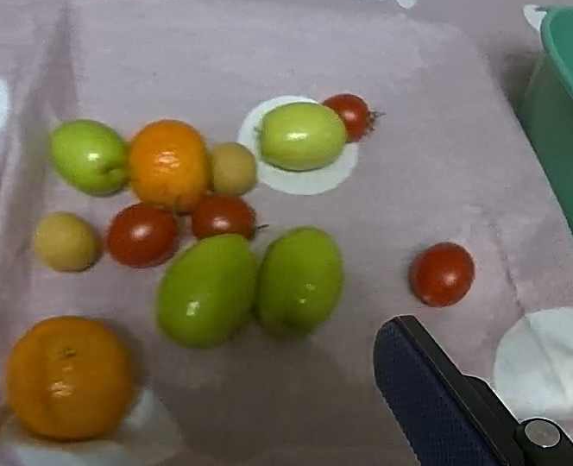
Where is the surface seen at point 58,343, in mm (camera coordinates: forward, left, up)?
(164, 74, -39)

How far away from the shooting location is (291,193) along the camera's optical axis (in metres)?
0.273

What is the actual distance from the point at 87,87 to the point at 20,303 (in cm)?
13.8

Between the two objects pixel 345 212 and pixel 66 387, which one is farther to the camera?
pixel 345 212

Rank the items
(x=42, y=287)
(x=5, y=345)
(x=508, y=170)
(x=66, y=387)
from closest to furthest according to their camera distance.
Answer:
(x=66, y=387), (x=5, y=345), (x=42, y=287), (x=508, y=170)

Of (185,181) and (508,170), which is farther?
(508,170)

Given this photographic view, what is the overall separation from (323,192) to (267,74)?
9.0 cm

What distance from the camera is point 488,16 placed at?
1.403 feet

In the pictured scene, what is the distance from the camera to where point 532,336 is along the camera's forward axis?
0.228 meters

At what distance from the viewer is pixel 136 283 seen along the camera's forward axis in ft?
0.746

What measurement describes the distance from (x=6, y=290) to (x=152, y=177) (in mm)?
81

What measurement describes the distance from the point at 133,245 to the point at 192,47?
0.151m

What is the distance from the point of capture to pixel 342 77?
324 mm

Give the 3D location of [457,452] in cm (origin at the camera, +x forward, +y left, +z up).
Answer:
(8.3, -3.1, -3.7)

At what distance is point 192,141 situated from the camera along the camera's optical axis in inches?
9.25

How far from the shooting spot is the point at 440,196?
275 mm

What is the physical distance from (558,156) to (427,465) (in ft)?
0.712

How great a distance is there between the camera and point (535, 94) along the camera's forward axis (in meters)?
0.282

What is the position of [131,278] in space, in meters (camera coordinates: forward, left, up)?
(0.228, 0.068, -0.021)

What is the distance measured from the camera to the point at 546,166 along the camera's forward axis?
270 mm

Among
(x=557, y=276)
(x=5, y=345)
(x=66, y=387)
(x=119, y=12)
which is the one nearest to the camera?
(x=66, y=387)

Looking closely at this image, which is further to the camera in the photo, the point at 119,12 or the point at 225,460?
the point at 119,12

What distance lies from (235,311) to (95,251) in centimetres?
7.0
